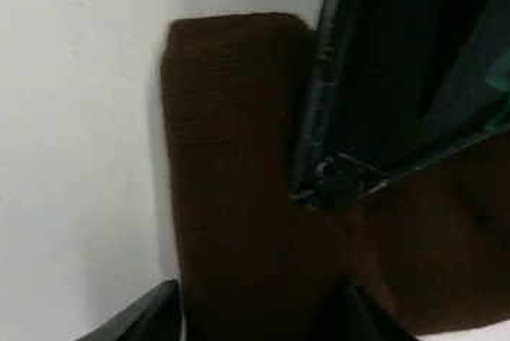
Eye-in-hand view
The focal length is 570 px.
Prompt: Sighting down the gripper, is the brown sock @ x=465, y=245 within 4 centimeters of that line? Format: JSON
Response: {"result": false}

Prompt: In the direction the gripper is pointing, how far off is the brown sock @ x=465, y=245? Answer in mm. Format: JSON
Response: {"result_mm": 15}

